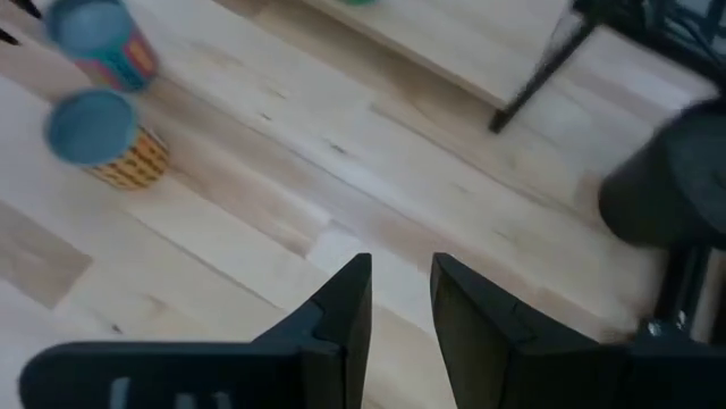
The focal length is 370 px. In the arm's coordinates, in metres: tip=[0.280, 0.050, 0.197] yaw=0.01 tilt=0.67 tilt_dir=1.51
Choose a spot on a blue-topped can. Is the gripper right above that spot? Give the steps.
Blue-topped can: pixel (94, 32)
Going straight down, the gripper lands at: (365, 305)
Error right in the picture ≈ -0.227 m
Error up in the picture ≈ 0.209 m
Picture right, in the arm's axes = (cos(yaw), sin(yaw)) = (cos(0.01), sin(0.01)) = (1.000, 0.010)
Picture up, in the arm's axes = (-sin(yaw), cos(yaw)) = (-0.010, 1.000)
Move = error right × picture right + error up × picture up = -0.227 × (1.000, 0.010) + 0.209 × (-0.010, 1.000) = (-0.229, 0.207) m
New position = tip + move = (0.280, 0.050) + (-0.229, 0.207) = (0.051, 0.257) m
Length of the move = √((-0.229)² + 0.207²) = 0.309 m
Lined up (within 0.02 m)? 0.309 ≥ 0.02, so no
